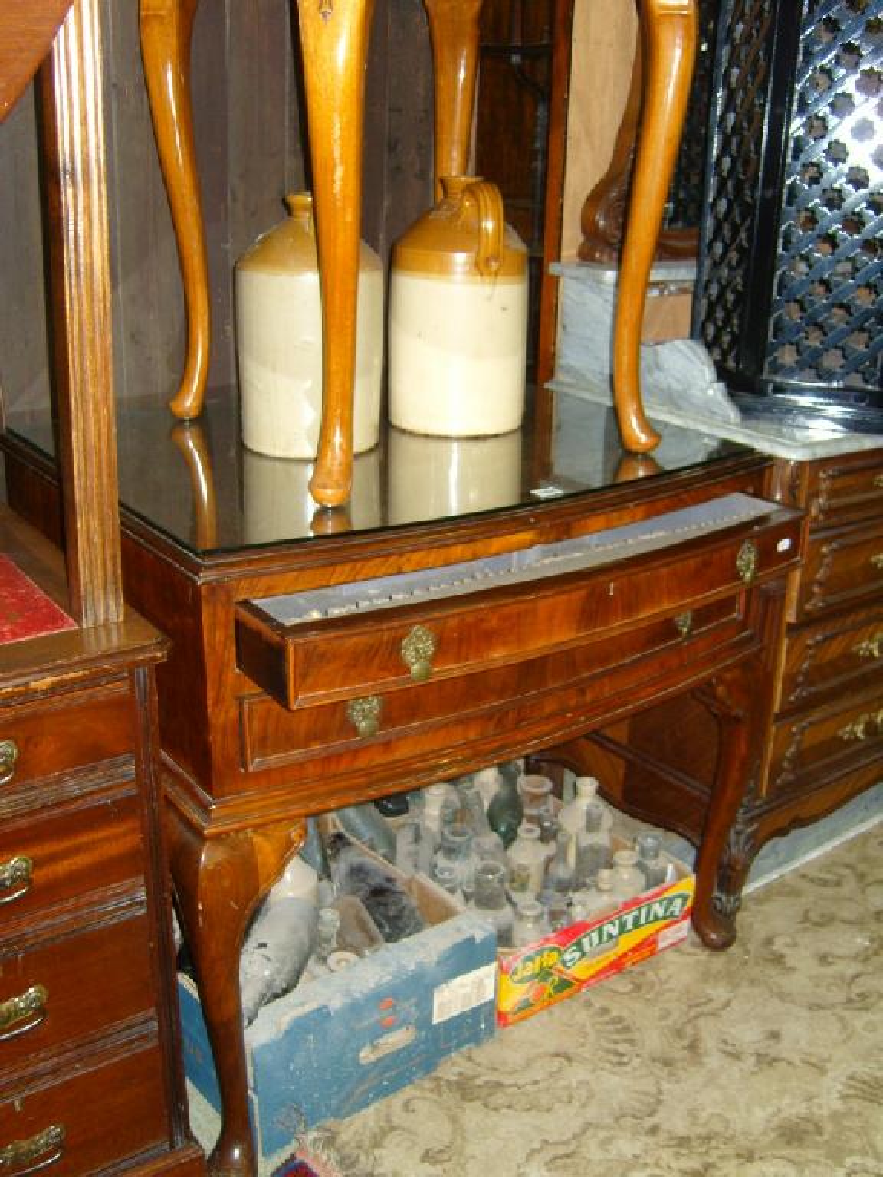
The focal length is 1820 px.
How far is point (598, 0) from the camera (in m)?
2.937
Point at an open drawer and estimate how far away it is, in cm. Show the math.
Pixel: (508, 601)
Endpoints: (241, 665), (797, 532)
Span in pixels = √((797 − 241)² + (665 − 532)²) = 572 px
Real span ≈ 69.5 cm
Depth = focal length × real span / span in pixels = 1820 × 69.5 / 572 = 221.1 cm
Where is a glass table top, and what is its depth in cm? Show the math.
Pixel: (387, 475)
Endpoints: (25, 439), (742, 451)
Span in pixels = √((742 − 25)² + (451 − 439)²) = 717 px
Real span ≈ 95.6 cm
Depth = focal length × real span / span in pixels = 1820 × 95.6 / 717 = 242.7 cm
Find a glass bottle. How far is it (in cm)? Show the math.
Pixel: (580, 808)
Endpoints: (574, 865), (592, 777)
Span in pixels = √((592 − 574)² + (865 − 777)²) = 90 px
Real span ≈ 14.8 cm
Depth = focal length × real span / span in pixels = 1820 × 14.8 / 90 = 299.3 cm
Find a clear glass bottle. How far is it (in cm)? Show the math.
Pixel: (592, 846)
Endpoints: (587, 886), (598, 802)
Span in pixels = √((598 − 587)² + (886 − 802)²) = 85 px
Real span ≈ 14.0 cm
Depth = focal length × real span / span in pixels = 1820 × 14.0 / 85 = 299.8 cm
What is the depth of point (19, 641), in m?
2.091
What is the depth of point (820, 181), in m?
2.772
